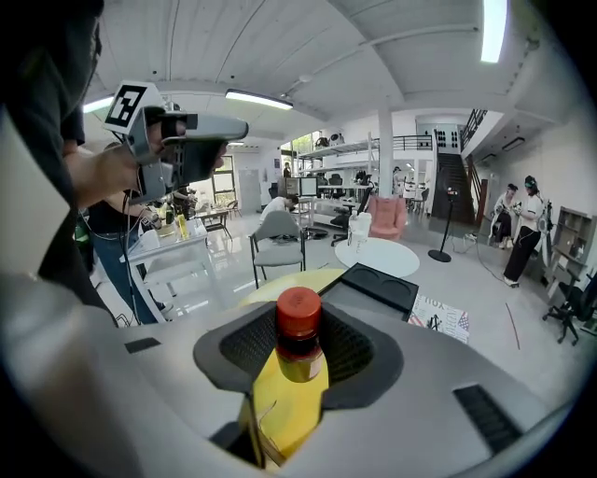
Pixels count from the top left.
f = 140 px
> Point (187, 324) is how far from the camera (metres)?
1.00m.
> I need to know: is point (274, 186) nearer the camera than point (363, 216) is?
Nope.
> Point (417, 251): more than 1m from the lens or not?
Yep.
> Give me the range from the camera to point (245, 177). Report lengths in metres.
5.30m.
